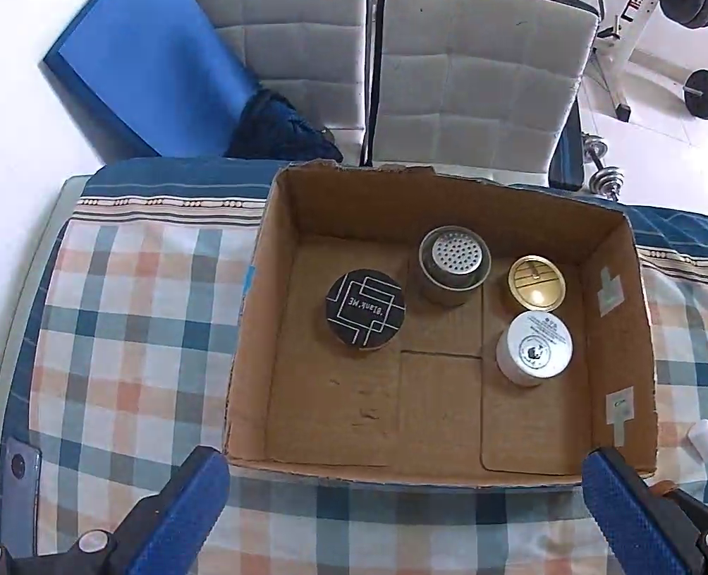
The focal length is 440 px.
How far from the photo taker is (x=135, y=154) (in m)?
0.661

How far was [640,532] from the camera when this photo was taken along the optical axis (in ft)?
0.225

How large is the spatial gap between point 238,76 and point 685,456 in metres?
0.984

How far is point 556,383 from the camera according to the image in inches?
15.38

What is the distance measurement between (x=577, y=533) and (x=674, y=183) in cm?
174.5

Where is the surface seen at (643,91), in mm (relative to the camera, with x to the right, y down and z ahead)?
(1449, -1062, 1704)

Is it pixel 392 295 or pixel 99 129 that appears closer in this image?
pixel 392 295

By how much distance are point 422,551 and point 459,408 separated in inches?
5.45

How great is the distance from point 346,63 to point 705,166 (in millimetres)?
1816

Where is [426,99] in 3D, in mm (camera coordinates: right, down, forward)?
(130, -360, 765)

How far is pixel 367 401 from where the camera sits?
387 mm

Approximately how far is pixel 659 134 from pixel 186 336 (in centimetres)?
210.5

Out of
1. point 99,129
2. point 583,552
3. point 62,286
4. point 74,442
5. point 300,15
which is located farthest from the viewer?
point 300,15

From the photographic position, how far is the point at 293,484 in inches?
14.13

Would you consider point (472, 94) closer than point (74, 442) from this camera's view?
No

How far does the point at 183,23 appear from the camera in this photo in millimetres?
633

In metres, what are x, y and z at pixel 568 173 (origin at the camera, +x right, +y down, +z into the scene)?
(0.712, -0.399, 1.305)

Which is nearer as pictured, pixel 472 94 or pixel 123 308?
pixel 123 308

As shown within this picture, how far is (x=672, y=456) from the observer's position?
35.2 centimetres

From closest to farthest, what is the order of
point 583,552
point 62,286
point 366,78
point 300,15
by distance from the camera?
point 583,552
point 62,286
point 300,15
point 366,78

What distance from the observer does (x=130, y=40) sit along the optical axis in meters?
0.538

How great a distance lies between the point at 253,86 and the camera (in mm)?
849

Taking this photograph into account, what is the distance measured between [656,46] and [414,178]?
7.840 ft
